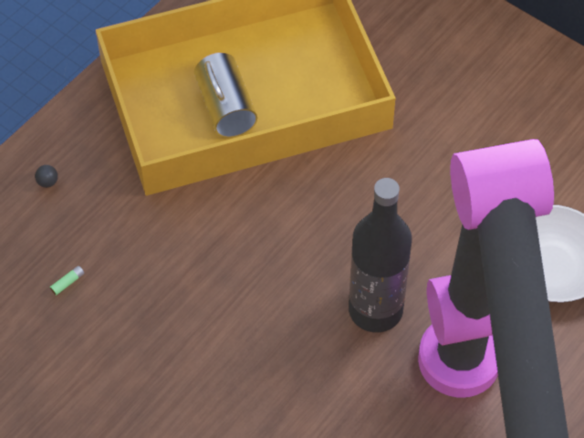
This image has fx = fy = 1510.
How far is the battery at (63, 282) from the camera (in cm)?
212.2
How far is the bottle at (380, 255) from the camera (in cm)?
193.4
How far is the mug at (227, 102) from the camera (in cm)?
222.1
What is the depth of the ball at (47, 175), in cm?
210.1
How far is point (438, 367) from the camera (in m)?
2.001
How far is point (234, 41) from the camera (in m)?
2.336
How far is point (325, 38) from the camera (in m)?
2.338
